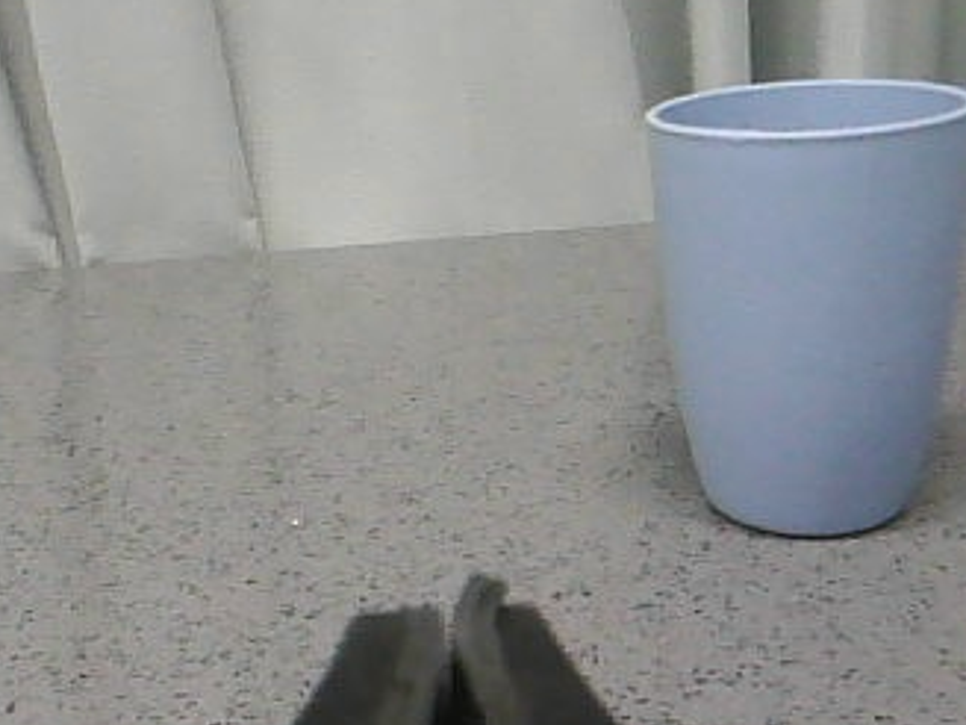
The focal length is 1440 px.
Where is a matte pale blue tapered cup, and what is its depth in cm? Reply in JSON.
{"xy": [814, 198], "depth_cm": 32.3}
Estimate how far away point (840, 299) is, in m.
0.33
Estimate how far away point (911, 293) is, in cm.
33.7
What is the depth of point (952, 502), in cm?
38.0
